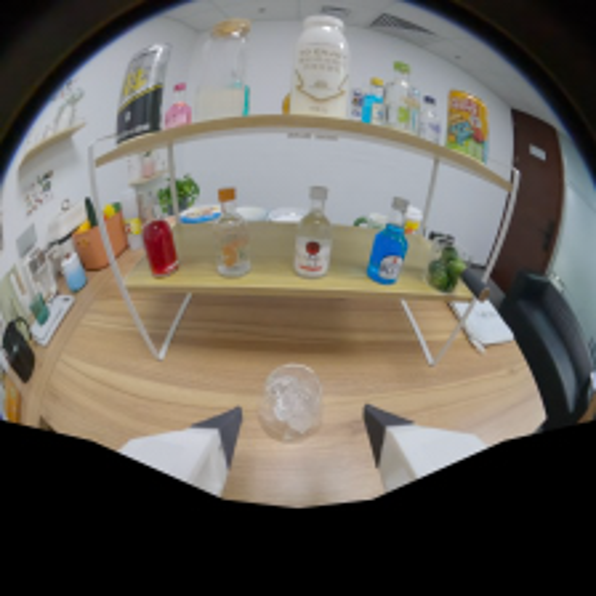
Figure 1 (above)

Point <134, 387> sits 28.7 centimetres from the camera.
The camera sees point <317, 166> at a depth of 172.8 centimetres.
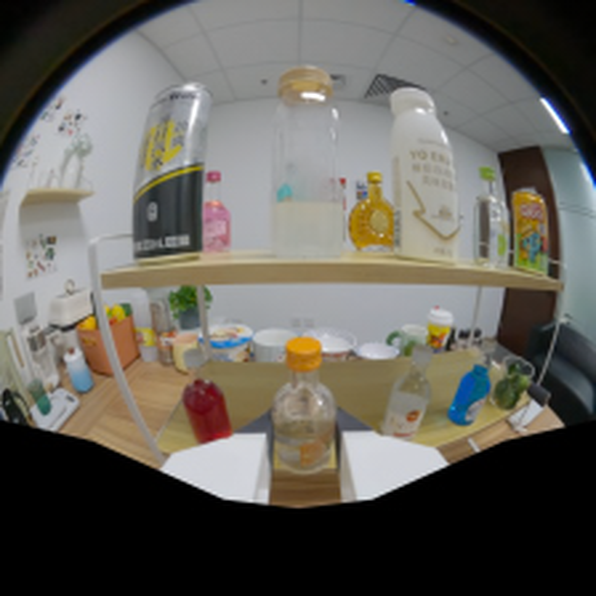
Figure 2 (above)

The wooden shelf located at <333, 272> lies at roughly 11.8 centimetres from the camera.
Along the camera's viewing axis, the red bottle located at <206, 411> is 16.3 centimetres out.
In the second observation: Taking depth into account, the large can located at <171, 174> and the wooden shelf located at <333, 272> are 11.9 centimetres apart.
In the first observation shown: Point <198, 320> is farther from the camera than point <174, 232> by 5.7 centimetres.
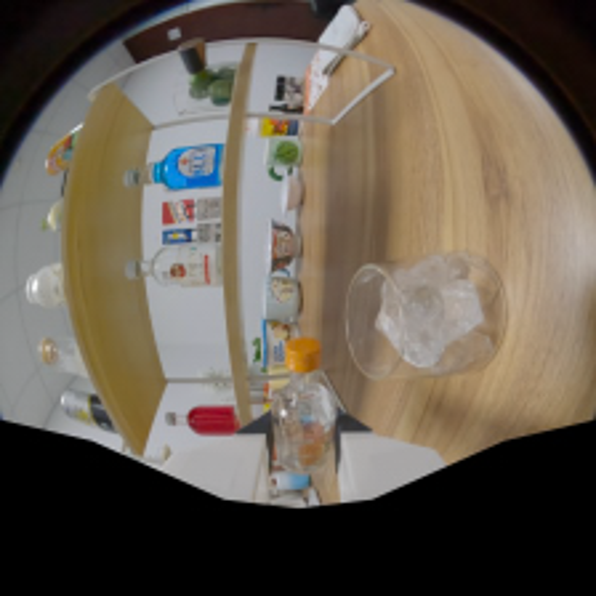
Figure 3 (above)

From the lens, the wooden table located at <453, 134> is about 10.6 centimetres away.
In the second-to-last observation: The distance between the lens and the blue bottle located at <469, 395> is 17.3 centimetres.
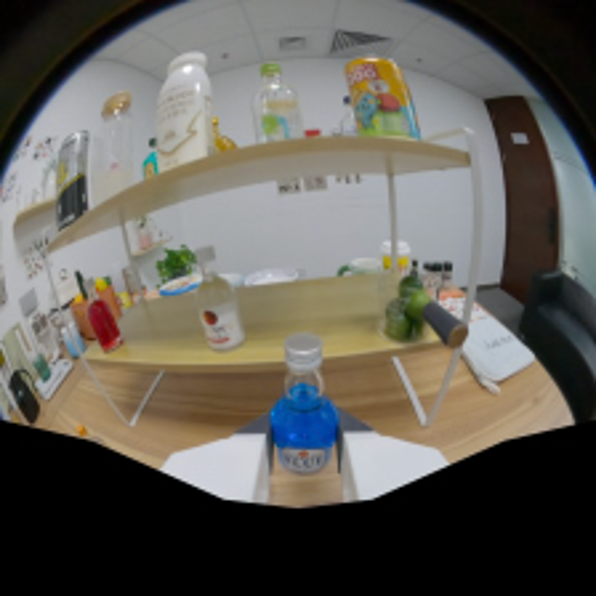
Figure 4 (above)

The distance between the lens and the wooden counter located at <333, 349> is 20.0 centimetres.
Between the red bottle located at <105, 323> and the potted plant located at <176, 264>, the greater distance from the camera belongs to the potted plant.
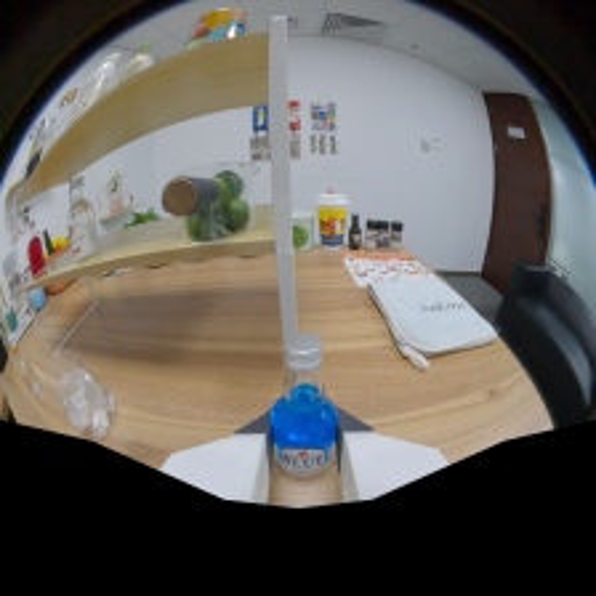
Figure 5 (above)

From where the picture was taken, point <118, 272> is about 56.6 centimetres away.
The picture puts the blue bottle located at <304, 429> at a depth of 9.7 centimetres.
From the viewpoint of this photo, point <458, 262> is 214.9 centimetres away.
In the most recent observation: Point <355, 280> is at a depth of 45.4 centimetres.
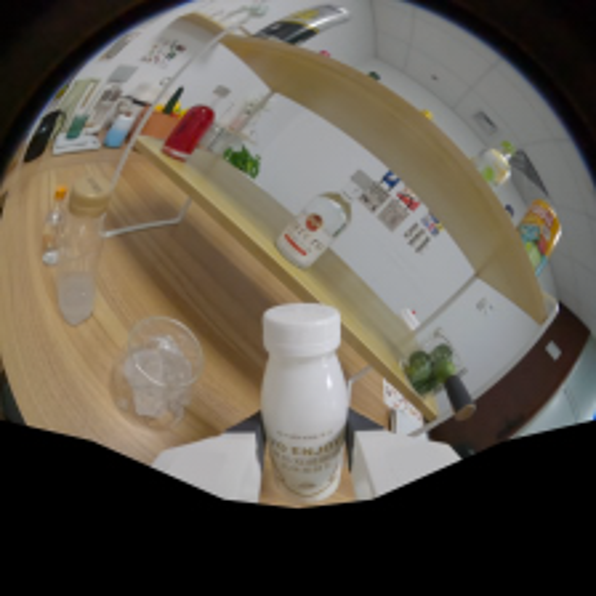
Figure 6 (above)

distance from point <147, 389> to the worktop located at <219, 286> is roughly 26.1 centimetres
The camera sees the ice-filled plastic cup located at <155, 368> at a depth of 15.4 centimetres.
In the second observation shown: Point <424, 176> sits 12.0 centimetres from the camera.
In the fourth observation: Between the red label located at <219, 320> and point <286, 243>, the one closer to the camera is the red label located at <219, 320>.
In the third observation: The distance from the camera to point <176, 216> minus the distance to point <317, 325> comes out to 123.0 centimetres.
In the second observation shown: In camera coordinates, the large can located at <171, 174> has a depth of 11.6 centimetres.
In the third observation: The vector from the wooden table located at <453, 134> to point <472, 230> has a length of 7.8 centimetres.
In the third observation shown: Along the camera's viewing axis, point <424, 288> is 9.8 centimetres out.
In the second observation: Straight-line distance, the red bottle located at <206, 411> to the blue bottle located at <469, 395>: 25.0 centimetres.
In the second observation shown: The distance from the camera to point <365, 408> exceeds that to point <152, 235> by 11.5 centimetres.
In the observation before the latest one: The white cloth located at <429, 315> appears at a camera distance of 30.8 centimetres.
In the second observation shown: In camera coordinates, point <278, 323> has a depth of 209.6 centimetres.
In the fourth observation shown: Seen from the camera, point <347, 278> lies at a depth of 35.7 centimetres.
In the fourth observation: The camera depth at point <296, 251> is 201.9 centimetres.
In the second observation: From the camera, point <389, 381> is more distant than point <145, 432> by 13.8 centimetres.
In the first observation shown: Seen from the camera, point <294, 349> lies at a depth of 38.0 centimetres.
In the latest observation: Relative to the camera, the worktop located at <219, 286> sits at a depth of 37.5 centimetres.
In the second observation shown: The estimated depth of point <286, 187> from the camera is 12.2 centimetres.
